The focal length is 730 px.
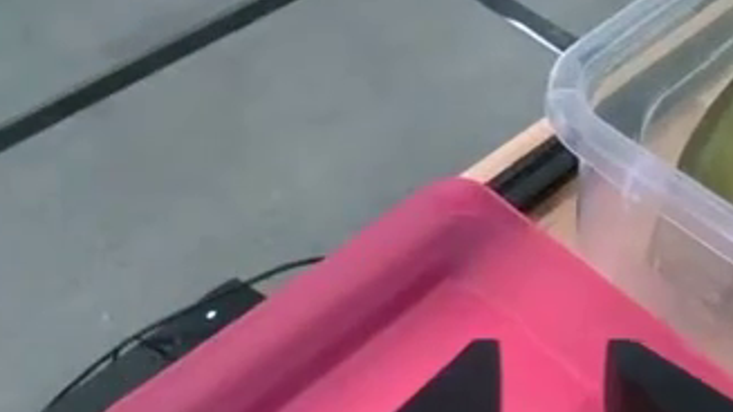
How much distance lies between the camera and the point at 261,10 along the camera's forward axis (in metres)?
2.023

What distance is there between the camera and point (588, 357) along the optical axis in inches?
12.46

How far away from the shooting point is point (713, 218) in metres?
0.193

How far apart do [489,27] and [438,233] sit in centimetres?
164.0

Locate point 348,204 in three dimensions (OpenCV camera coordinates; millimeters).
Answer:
(-31, -1, 1531)

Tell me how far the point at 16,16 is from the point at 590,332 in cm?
210.0

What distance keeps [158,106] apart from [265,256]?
1.774 feet

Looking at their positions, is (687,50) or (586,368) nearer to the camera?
(687,50)

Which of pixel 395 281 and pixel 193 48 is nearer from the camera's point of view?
pixel 395 281

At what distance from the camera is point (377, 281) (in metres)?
0.336

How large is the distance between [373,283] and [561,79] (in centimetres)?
14.0

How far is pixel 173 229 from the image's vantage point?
5.041 feet

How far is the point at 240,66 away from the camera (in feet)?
6.128

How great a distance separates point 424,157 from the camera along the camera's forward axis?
1.602m

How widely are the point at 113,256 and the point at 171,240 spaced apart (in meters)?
0.109

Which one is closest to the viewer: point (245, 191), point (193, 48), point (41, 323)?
point (41, 323)

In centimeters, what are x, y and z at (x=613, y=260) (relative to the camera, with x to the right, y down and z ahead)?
(9.7, 2.1, 27.4)

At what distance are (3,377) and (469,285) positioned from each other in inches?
48.05

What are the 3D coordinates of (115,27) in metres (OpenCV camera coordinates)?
(-0.626, -0.451, 2.016)

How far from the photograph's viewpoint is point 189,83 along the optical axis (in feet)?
6.033

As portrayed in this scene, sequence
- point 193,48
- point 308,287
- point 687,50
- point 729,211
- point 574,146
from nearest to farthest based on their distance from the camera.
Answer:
point 729,211 < point 574,146 < point 687,50 < point 308,287 < point 193,48

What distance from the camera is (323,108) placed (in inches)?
68.29

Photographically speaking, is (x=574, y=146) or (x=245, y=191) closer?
(x=574, y=146)
